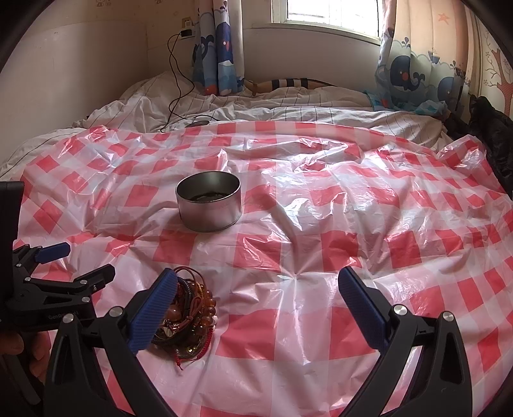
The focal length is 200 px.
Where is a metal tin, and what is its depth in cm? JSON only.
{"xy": [221, 201], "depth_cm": 25.4}
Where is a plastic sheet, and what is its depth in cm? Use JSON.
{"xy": [423, 223], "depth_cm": 24.6}
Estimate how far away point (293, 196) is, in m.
0.312
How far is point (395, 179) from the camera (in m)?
0.347
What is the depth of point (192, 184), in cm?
30.9
